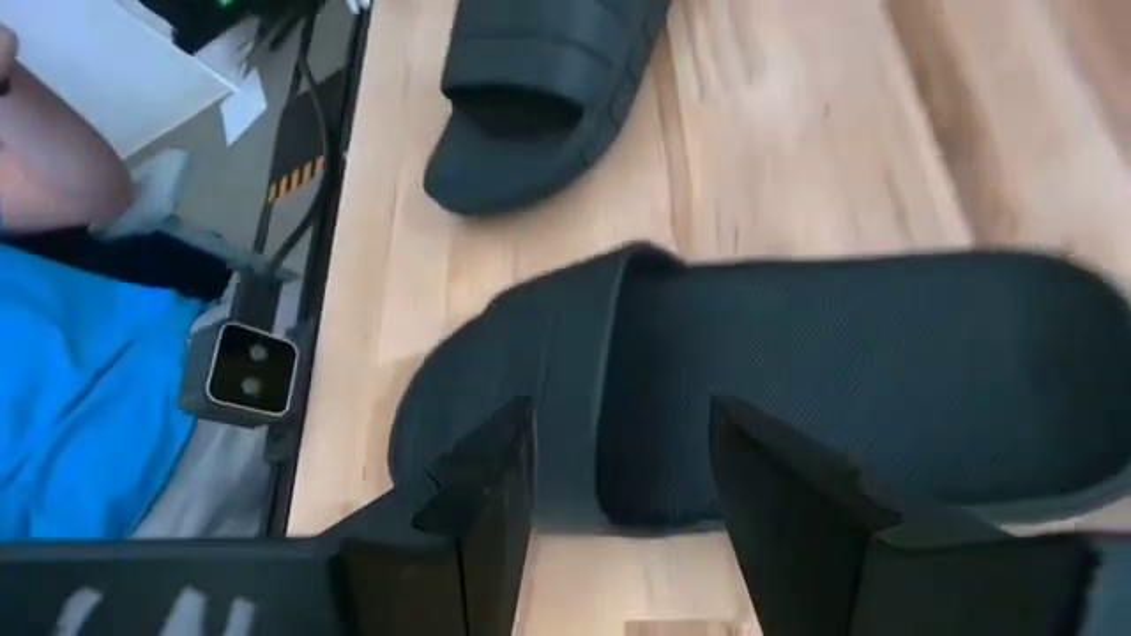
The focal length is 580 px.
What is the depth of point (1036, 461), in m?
0.13
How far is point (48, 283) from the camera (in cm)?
68.0
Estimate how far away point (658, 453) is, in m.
0.18
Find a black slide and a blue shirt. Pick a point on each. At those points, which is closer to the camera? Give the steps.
Black slide: at (548, 55), depth ≈ 24.1 cm
Blue shirt: at (96, 426), depth ≈ 63.9 cm
Comparison: 24.1 < 63.9
Answer: black slide
